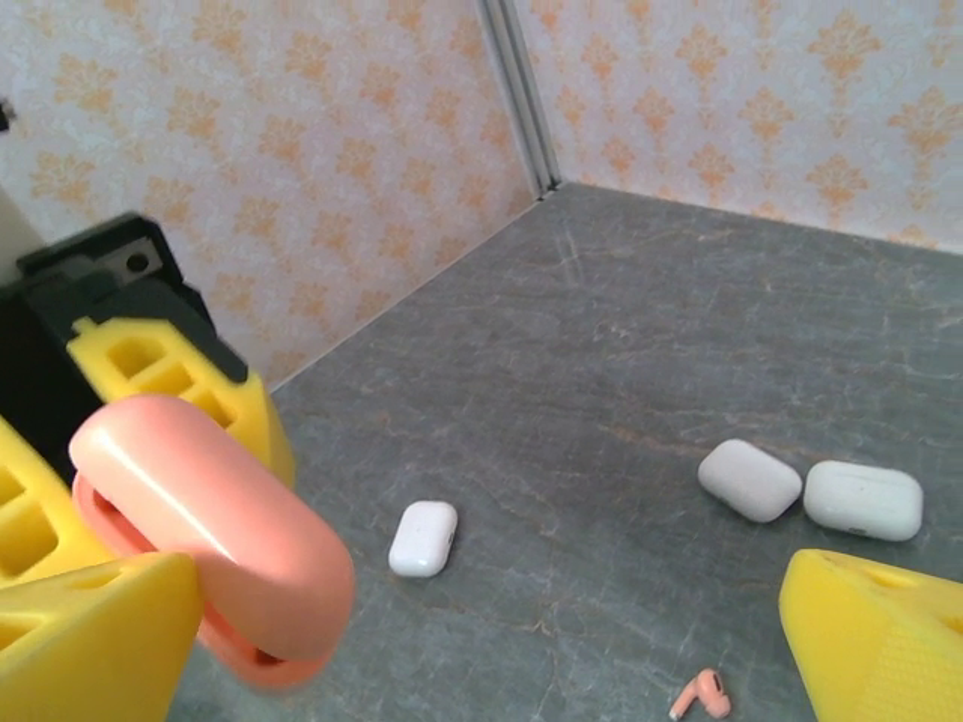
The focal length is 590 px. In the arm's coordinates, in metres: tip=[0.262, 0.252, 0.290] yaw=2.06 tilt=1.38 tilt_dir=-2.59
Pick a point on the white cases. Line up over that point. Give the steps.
White cases: pixel (423, 537)
Where the gripper would land: below the image
Error right in the image ≈ -0.136 m
Error up in the image ≈ 0.208 m
Image right, in the arm's axes = (cos(yaw), sin(yaw)) = (cos(2.06), sin(2.06)) = (-0.470, 0.883)
Image up, in the arm's axes = (-sin(yaw), cos(yaw)) = (-0.883, -0.470)
Move = error right × image right + error up × image up = -0.136 × (-0.470, 0.883) + 0.208 × (-0.883, -0.470) = (-0.120, -0.218) m
Target = tip + move = (0.262, 0.252) + (-0.120, -0.218) = (0.142, 0.034) m
Length of the move = √((-0.120)² + (-0.218)²) = 0.249 m
Lined up already (within 0.02 m)? 0.249 ≥ 0.02, so no
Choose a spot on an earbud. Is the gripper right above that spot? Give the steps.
Earbud: pixel (701, 697)
Where the gripper would land: below the image
Error right in the image ≈ 0.027 m
Error up in the image ≈ 0.081 m
Image right, in the arm's axes = (cos(yaw), sin(yaw)) = (cos(2.06), sin(2.06)) = (-0.470, 0.883)
Image up, in the arm's axes = (-sin(yaw), cos(yaw)) = (-0.883, -0.470)
Move = error right × image right + error up × image up = 0.027 × (-0.470, 0.883) + 0.081 × (-0.883, -0.470) = (-0.084, -0.014) m
Target = tip + move = (0.262, 0.252) + (-0.084, -0.014) = (0.178, 0.238) m
Length of the move = √((-0.084)² + (-0.014)²) = 0.085 m
Lined up (within 0.02 m)? 0.085 ≥ 0.02, so no
